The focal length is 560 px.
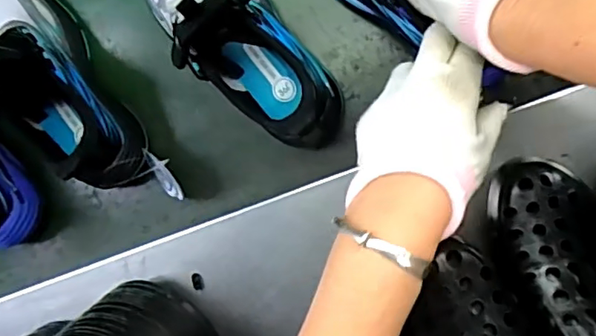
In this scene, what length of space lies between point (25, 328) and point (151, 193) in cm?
16.5

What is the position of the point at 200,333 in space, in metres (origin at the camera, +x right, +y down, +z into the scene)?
(-0.079, 0.134, 0.463)

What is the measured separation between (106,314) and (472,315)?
0.832ft

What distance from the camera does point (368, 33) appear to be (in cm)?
46.5

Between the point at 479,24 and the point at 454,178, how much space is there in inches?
3.23

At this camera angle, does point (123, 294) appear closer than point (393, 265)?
No

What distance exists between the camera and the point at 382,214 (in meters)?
0.287

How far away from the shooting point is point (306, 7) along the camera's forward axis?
0.473 m

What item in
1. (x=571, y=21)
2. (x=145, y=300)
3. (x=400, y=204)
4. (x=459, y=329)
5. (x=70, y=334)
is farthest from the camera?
(x=145, y=300)

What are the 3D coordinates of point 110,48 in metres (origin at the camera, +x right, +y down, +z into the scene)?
(-0.170, -0.109, 0.511)

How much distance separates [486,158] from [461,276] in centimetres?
7.0

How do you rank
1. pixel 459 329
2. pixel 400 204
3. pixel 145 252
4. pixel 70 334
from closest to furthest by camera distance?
pixel 400 204 < pixel 459 329 < pixel 70 334 < pixel 145 252

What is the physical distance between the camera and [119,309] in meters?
0.419

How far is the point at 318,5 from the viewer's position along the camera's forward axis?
472 mm

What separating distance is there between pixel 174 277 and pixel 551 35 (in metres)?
0.353

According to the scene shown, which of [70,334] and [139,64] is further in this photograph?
[139,64]

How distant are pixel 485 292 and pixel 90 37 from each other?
15.88 inches

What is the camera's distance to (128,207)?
0.510 metres

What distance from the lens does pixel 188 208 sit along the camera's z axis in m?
0.503

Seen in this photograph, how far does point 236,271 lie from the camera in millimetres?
481

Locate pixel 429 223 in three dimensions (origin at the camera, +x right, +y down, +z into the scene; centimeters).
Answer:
(6.8, 2.9, 29.0)

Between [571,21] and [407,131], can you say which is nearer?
[571,21]

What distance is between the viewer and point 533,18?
0.268 meters
